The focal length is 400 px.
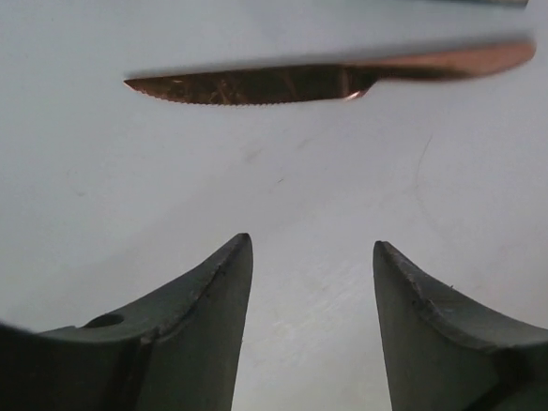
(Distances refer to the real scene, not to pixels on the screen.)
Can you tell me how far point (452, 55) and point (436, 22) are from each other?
2.1cm

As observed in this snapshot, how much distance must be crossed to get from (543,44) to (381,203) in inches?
5.21

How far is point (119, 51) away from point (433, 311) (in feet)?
0.595

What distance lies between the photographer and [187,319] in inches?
3.20

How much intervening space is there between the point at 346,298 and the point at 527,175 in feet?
0.498

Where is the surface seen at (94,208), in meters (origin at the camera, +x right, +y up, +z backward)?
(-0.097, -0.002, -0.230)

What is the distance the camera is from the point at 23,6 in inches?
7.23

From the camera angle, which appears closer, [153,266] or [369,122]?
[369,122]

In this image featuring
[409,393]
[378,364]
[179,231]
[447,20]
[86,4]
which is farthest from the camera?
[378,364]

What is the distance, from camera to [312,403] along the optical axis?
0.334 meters

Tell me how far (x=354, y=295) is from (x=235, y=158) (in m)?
0.133

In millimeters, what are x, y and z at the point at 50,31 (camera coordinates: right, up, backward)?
(-99, 78, -189)

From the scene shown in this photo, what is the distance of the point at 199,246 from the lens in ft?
0.819

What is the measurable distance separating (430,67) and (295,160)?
0.092m

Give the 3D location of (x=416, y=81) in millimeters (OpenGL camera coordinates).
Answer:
(80, 70, -219)

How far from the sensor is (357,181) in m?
0.243

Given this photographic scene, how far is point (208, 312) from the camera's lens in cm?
9.1

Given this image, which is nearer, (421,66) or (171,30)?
(171,30)

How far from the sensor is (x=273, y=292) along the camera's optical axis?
27.4 cm

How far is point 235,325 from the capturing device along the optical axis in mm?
120

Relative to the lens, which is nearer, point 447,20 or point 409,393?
point 409,393

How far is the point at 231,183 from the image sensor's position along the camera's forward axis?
234mm

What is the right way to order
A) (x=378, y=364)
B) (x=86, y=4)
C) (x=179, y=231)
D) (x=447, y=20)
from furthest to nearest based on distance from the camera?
(x=378, y=364) > (x=179, y=231) > (x=447, y=20) > (x=86, y=4)
